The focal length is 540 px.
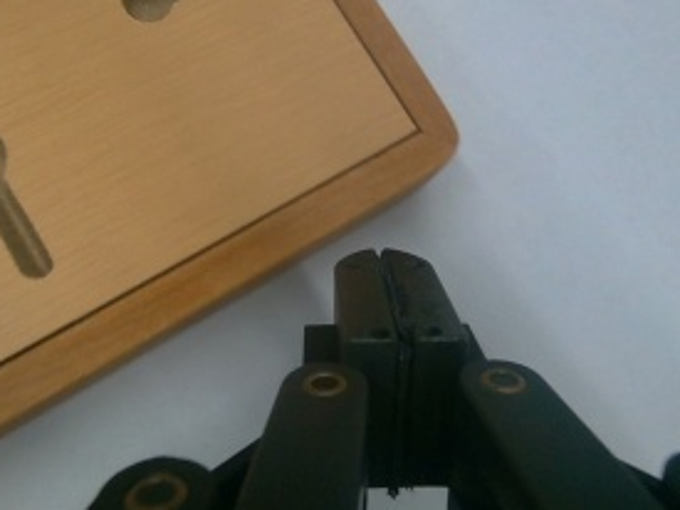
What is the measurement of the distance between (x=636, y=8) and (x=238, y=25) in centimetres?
12.0

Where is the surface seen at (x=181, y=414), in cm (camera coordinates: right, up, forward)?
(-3.5, -3.5, 11.7)

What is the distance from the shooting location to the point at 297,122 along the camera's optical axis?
130 mm

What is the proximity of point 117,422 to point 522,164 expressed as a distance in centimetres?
11.8

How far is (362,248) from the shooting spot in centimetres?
13.2

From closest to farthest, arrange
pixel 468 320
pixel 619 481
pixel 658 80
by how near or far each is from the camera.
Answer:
pixel 619 481 < pixel 468 320 < pixel 658 80

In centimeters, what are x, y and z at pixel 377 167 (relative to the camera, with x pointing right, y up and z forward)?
(0.9, 2.1, 13.0)

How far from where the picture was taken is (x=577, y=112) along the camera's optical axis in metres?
0.15

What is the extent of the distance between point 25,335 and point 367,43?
105mm

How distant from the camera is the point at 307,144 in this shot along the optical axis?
0.13 metres

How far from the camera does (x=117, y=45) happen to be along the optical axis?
12.6cm

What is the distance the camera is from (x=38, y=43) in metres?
0.12

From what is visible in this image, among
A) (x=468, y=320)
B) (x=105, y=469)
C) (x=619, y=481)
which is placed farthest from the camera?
(x=468, y=320)

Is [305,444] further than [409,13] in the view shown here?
No

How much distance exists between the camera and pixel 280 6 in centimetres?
13.7

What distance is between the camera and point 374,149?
0.434 feet

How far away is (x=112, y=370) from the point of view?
0.11m

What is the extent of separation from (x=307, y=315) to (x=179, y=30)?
0.08 m

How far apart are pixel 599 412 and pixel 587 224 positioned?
0.05 meters

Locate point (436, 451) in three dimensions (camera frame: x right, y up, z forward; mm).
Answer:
(14, -28, 77)

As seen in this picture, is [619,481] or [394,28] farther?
[394,28]

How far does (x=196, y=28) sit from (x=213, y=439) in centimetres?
9.7
